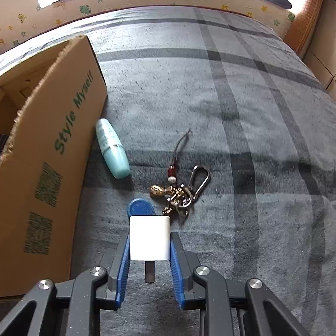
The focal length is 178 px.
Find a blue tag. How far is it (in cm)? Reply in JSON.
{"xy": [140, 207], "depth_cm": 18.5}
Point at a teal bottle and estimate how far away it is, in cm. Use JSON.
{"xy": [113, 149], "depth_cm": 19.2}
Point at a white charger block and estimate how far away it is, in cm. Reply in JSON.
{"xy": [149, 237], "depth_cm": 10.5}
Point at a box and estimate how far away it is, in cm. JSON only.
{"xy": [37, 176], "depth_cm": 12.2}
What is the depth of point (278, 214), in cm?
15.9
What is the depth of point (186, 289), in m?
0.070
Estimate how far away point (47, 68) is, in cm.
19.4
